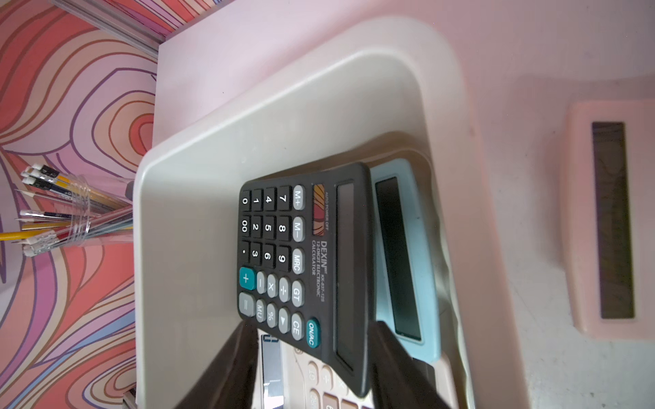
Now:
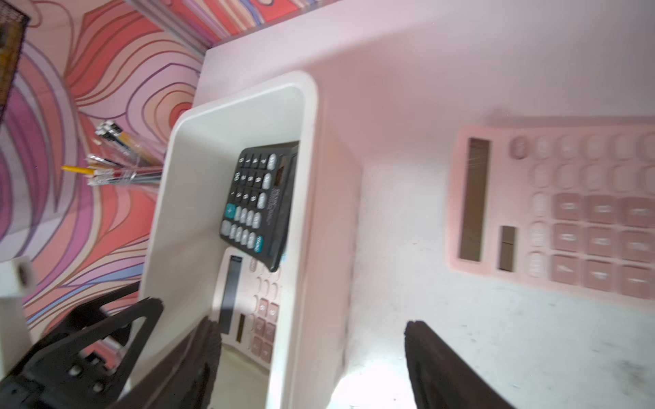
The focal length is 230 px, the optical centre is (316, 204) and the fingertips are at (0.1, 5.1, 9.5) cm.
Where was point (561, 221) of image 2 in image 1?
out of view
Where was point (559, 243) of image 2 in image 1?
out of view
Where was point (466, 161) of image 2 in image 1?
[593, 159]
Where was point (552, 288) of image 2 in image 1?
out of view
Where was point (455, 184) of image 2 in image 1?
[581, 198]
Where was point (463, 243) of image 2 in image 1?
[602, 291]
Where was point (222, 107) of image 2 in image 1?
[203, 136]
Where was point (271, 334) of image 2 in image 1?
out of view
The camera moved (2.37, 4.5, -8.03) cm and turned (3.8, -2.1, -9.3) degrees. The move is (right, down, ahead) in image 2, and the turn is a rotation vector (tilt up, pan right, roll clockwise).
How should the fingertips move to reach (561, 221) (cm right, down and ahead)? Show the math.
Same point in image 1: out of view, so can't triangulate
Depth ≈ 17.5 cm
Right of the camera = (x - centre x) × depth / focal length = (561 - 316) × 17.5 / 230 = 18.6 cm
Down from the camera = (y - centre y) × depth / focal length = (221 - 204) × 17.5 / 230 = 1.3 cm
Offset = (right, down, depth) - fingertips = (18.6, 1.3, 17.5) - (0.1, 5.1, 9.5) = (18.5, -3.8, 8.0) cm
Between the fingers? no
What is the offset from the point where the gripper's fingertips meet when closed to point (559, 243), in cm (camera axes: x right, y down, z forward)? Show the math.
Same point in image 1: out of view, so can't triangulate
Depth ≈ 17.2 cm
Right of the camera ≈ 18.3 cm
Down from the camera ≈ 2.7 cm
Offset = (right, down, depth) - fingertips = (18.3, 2.7, 17.2) - (0.1, 5.1, 9.5) = (18.2, -2.4, 7.7) cm
Between the fingers? no
